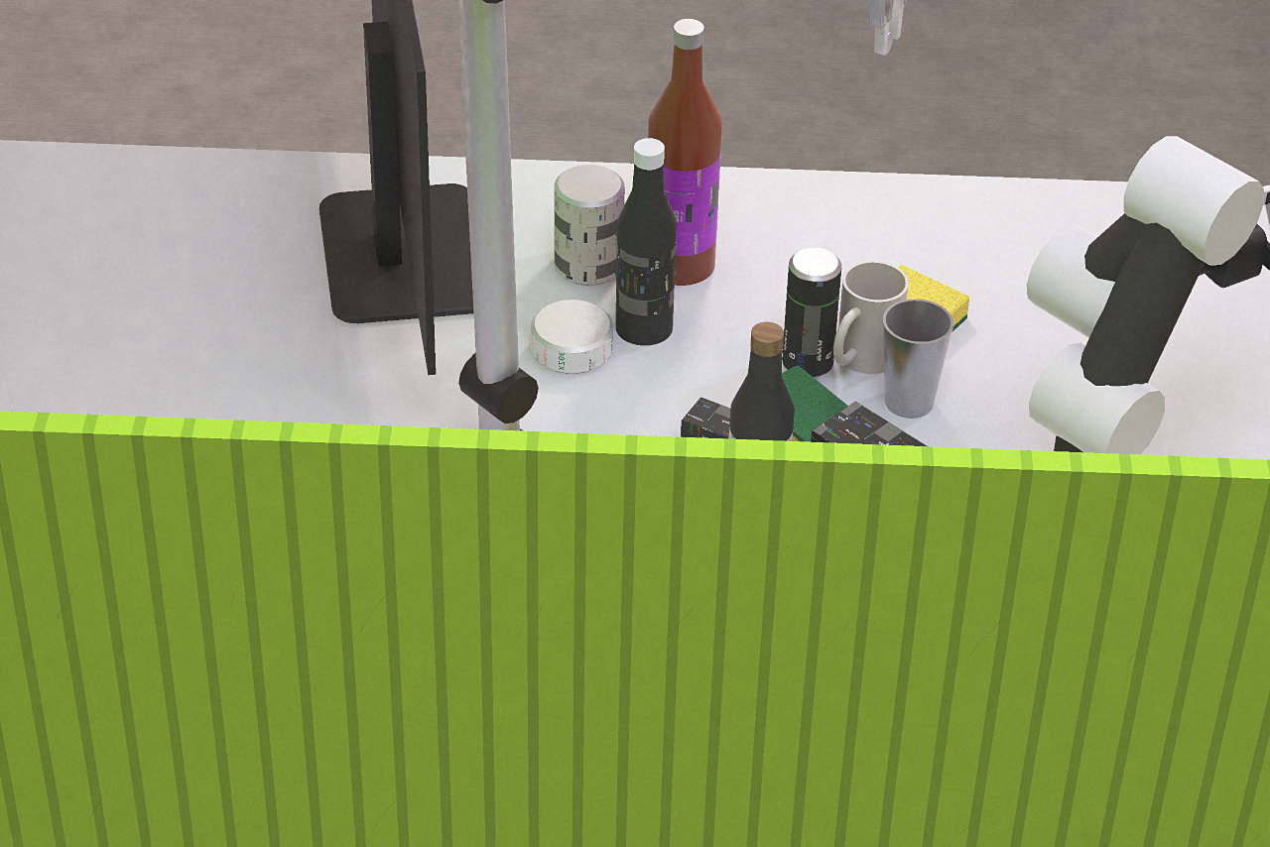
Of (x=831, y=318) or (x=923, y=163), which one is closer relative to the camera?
(x=831, y=318)

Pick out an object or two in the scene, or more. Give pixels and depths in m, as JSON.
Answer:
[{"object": "can", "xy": [586, 223], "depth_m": 2.980}]

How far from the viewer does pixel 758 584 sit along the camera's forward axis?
206.4cm

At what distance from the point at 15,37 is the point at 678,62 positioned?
2.206m

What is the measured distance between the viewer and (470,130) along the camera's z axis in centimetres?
252.2

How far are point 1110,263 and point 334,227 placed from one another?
2.974ft

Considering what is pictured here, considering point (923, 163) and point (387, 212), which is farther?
point (923, 163)

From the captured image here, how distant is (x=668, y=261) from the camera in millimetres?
2906

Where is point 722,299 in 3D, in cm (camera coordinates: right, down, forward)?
(9.3, -13.1, 302.7)

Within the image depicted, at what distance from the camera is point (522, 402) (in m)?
2.737

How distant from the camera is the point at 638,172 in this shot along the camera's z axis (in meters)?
2.844

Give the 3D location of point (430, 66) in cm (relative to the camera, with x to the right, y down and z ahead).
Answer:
(-33.9, -59.1, 475.0)

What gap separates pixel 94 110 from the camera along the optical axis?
4.638 metres

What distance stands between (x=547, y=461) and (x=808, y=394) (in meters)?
0.903

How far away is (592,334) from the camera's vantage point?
2924mm

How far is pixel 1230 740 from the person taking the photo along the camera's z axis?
2154 millimetres

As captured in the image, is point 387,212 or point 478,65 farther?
point 387,212

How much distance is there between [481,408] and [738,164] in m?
1.884
